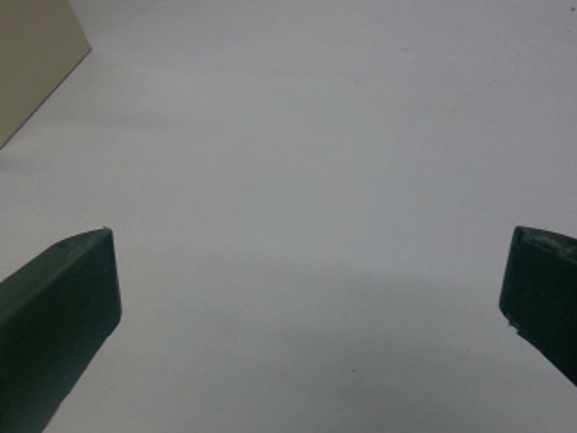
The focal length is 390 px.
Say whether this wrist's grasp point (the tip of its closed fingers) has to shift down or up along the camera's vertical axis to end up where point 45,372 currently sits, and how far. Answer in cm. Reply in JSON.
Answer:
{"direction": "down", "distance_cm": 1.7}

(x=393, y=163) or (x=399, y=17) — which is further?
(x=399, y=17)

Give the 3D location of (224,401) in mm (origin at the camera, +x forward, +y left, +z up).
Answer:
(149, 25, -71)

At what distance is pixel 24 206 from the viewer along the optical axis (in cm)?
21.9

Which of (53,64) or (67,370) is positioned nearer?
(67,370)

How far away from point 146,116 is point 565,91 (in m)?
0.26

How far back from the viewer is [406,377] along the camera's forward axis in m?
0.15

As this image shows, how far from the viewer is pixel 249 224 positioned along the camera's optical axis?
0.650ft

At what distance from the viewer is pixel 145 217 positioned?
0.21 meters

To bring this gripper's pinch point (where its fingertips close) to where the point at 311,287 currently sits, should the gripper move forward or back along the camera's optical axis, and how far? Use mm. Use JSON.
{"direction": "forward", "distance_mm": 62}

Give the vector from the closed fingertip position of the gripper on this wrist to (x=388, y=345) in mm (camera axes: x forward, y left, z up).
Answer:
(44, -36, -43)

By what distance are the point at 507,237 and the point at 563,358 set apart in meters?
0.11

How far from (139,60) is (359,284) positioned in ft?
0.82

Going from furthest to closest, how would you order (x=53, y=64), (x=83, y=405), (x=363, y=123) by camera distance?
1. (x=53, y=64)
2. (x=363, y=123)
3. (x=83, y=405)

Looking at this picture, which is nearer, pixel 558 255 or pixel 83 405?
pixel 558 255

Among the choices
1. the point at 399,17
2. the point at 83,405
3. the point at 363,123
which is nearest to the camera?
the point at 83,405

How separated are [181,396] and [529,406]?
12.7cm

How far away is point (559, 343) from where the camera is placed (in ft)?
0.27

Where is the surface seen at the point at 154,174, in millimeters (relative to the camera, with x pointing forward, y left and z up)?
(226, 79, 25)

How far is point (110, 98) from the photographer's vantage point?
0.28 m

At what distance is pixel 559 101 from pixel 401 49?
0.10m

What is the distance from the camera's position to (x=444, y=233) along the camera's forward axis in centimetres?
18.7

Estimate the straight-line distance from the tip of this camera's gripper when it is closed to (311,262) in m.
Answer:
0.07

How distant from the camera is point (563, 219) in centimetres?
18.6

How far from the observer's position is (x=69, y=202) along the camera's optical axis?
217 millimetres

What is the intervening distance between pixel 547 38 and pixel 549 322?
10.56 inches

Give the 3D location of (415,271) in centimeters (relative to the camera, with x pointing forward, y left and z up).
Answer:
(17.6, -5.6, -2.4)
